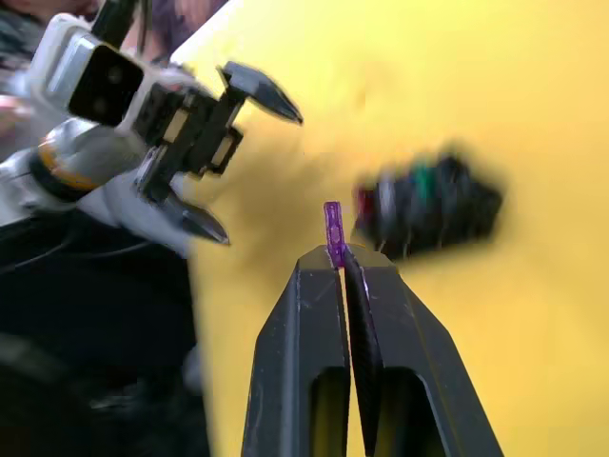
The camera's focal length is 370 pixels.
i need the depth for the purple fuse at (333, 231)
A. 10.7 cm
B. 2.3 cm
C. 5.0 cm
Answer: A
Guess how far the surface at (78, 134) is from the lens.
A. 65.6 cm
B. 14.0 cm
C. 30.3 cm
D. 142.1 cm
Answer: C
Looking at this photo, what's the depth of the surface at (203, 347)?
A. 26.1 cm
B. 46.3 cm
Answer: A
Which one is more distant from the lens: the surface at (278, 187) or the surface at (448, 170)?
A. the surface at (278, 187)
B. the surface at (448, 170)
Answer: A
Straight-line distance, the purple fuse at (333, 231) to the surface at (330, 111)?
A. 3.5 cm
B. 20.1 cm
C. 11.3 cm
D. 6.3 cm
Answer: B
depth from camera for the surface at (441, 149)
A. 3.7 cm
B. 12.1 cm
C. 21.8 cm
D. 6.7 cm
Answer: C
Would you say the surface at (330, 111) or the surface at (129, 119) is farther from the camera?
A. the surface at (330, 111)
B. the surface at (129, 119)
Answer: A
